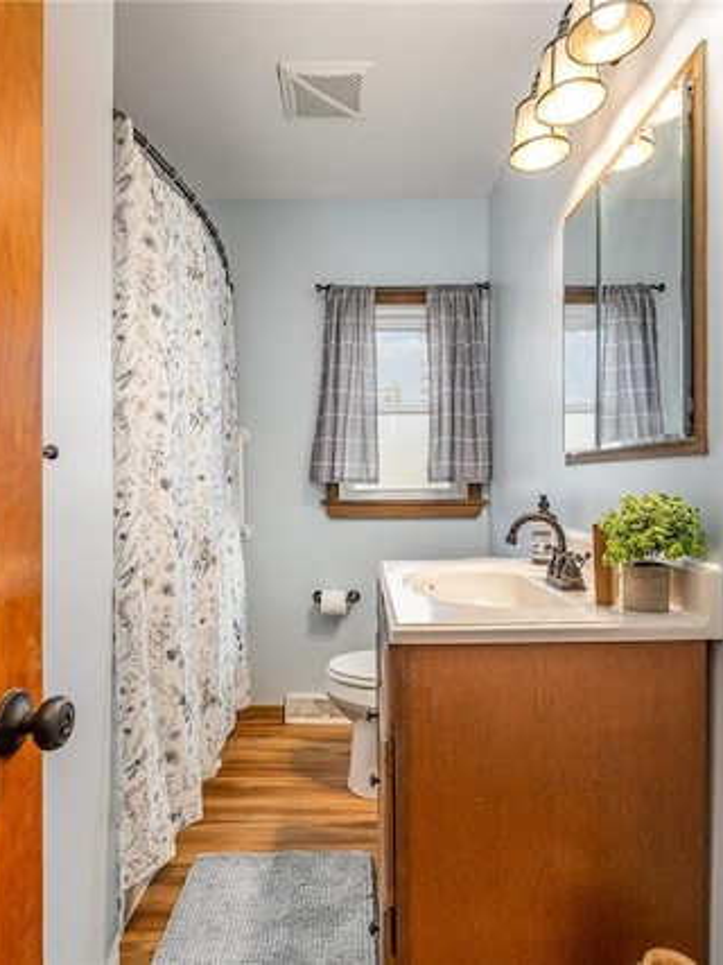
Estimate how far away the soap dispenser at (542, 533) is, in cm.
176.0
